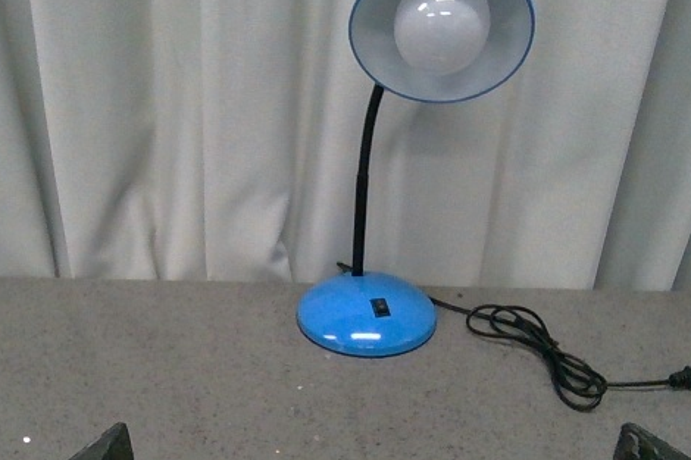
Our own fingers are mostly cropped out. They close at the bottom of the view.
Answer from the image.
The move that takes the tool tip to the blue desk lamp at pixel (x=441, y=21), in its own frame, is 69 millimeters right, 43 millimeters up and 323 millimeters forward.
